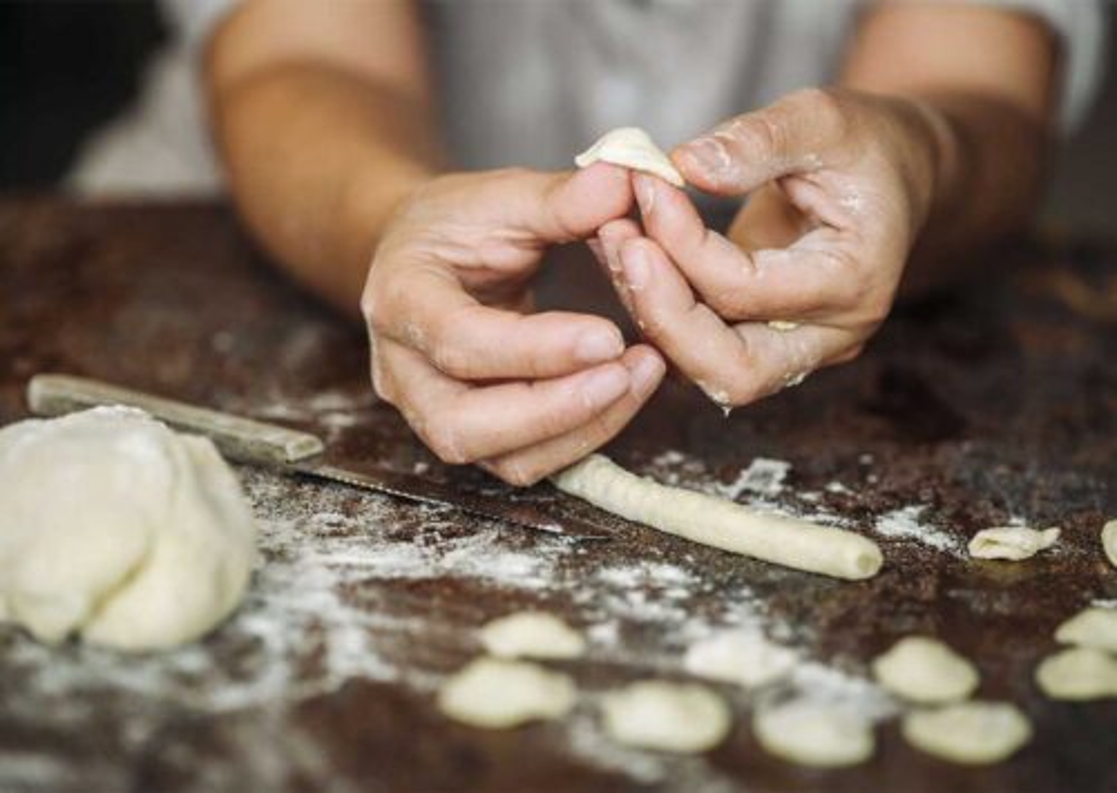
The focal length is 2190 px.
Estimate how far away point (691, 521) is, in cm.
68.0
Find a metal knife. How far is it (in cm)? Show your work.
Location: (287, 452)
Edge pixels: (32, 380), (604, 537)
Apparent span = √((604 − 32)² + (537 − 380)²) = 593 px
Actual span ≈ 19.7 cm
Distance from the camera = focal length × actual span / apparent span = 2190 × 19.7 / 593 = 72.8 cm
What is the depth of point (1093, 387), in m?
0.847
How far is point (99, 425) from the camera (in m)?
0.652
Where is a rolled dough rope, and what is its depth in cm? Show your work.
Location: (720, 521)
Edge pixels: (557, 474), (879, 568)
Apparent span = √((879 − 557)² + (568 − 474)²) = 335 px
Actual span ≈ 10.3 cm
Distance from the camera = focal length × actual span / apparent span = 2190 × 10.3 / 335 = 67.3 cm
